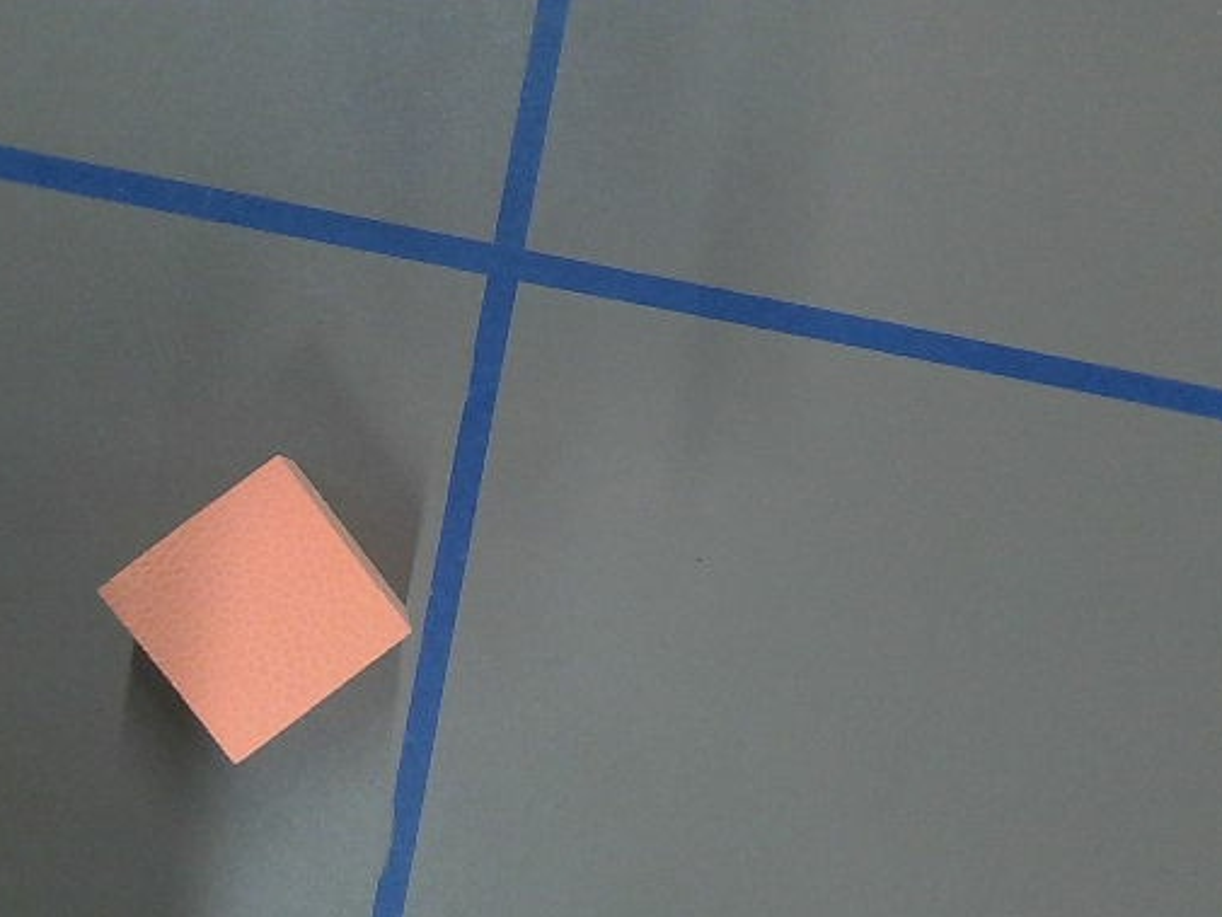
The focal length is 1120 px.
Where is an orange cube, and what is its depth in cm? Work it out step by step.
Pixel: (257, 606)
Edges: (167, 677), (349, 538)
Apparent span = √((349 − 167)² + (677 − 538)²) = 229 px
Actual span ≈ 6.2 cm
Distance = focal length × actual span ÷ apparent span = 1120 × 6.2 ÷ 229 = 30.3 cm
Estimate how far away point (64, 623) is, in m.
0.36
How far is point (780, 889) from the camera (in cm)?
38.3
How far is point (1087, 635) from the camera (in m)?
0.38
